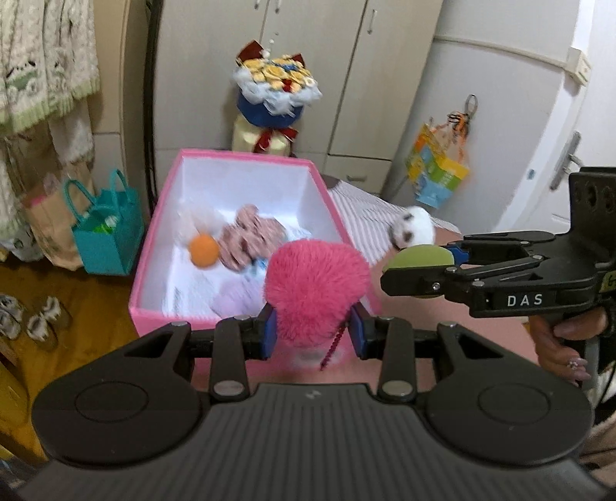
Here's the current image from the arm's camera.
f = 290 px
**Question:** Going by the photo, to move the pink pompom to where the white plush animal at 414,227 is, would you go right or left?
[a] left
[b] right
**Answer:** [b] right

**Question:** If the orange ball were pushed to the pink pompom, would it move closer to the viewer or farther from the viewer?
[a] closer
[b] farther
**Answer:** [a] closer

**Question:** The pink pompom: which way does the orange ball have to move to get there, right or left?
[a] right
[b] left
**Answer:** [a] right

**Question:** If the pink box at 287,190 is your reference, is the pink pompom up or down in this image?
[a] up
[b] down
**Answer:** [b] down

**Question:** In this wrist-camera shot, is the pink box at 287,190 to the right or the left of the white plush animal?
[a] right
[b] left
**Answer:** [b] left

